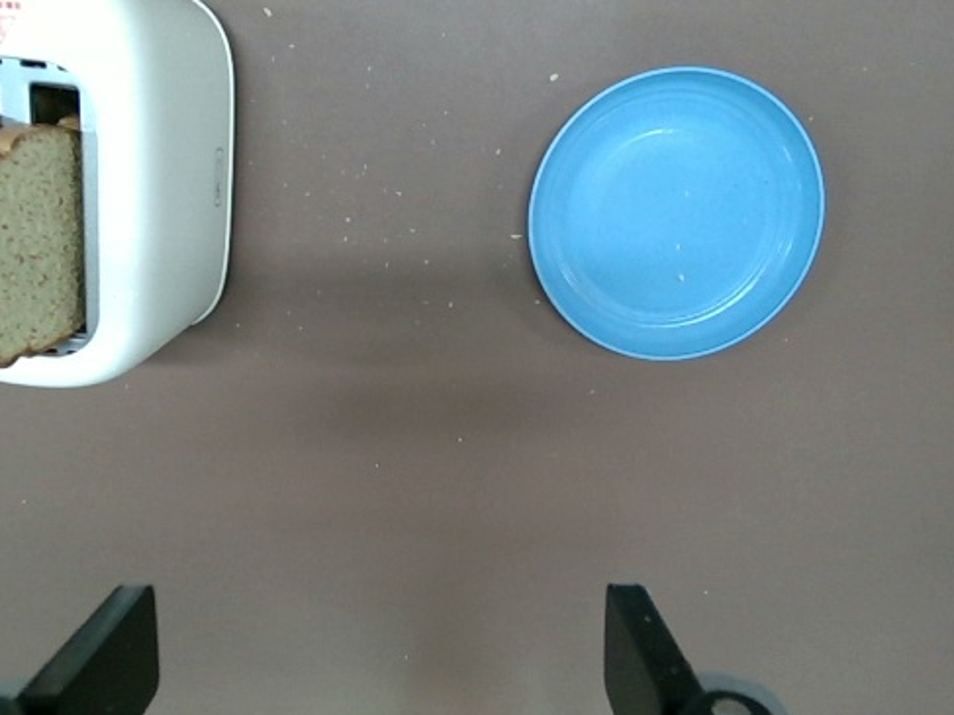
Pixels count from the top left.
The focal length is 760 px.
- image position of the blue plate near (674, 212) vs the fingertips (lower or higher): Higher.
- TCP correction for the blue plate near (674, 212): 178 mm to the right, 101 mm up.
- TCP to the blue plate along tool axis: 371 mm.
